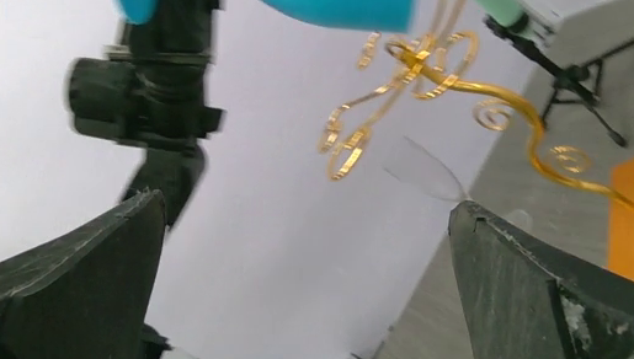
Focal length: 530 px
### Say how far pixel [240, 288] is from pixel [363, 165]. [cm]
~30.3 centimetres

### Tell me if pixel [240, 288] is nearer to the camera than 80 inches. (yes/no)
yes

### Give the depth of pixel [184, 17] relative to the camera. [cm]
~37.3 centimetres

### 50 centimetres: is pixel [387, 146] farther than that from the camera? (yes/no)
yes

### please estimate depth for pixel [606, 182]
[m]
~0.644 metres

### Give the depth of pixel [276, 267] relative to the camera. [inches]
~36.9 inches

